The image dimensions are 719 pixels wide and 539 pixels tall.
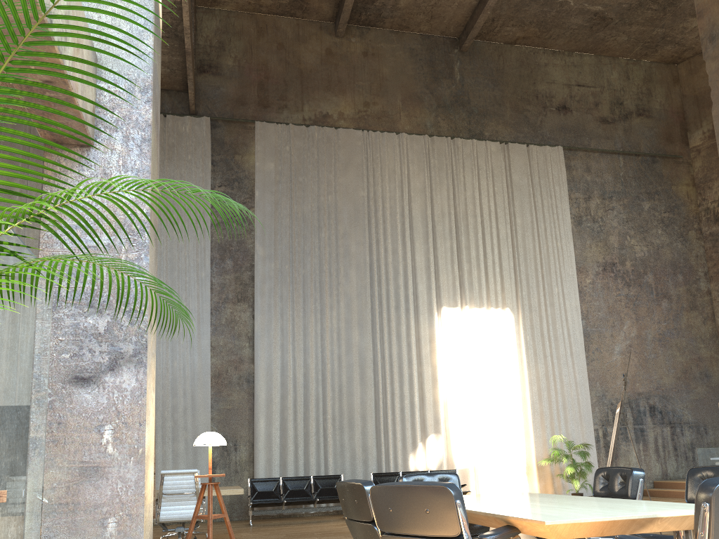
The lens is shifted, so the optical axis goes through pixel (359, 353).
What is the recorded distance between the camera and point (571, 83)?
53.2 ft

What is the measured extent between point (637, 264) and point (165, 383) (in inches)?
463

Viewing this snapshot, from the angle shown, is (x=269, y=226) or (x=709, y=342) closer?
(x=269, y=226)

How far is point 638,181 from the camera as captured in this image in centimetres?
1610

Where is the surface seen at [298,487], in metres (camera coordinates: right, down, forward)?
(-1.17, 2.57, 11.80)

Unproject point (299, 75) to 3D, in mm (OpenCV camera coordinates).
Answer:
(-1409, -6516, 14484)

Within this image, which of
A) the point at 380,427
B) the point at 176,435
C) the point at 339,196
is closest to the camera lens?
the point at 176,435

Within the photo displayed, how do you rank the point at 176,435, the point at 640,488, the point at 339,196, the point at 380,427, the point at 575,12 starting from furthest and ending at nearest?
the point at 575,12 → the point at 339,196 → the point at 380,427 → the point at 176,435 → the point at 640,488

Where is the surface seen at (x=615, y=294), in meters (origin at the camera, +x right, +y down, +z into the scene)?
(6.35, -1.45, 15.31)

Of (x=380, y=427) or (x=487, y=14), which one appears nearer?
(x=380, y=427)

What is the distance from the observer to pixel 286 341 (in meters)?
13.0

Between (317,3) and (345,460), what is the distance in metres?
10.5

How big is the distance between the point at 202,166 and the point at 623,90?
1137cm

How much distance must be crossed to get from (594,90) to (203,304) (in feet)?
38.4

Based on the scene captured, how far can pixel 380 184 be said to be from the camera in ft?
46.8

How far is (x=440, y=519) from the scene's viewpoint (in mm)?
3020

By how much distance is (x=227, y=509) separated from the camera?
40.5 feet

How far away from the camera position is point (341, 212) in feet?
45.6

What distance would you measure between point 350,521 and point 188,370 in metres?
8.91

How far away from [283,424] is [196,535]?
3470 mm

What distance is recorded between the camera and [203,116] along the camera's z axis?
13.7 meters

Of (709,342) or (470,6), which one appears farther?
(709,342)

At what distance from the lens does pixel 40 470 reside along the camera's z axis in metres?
46.5
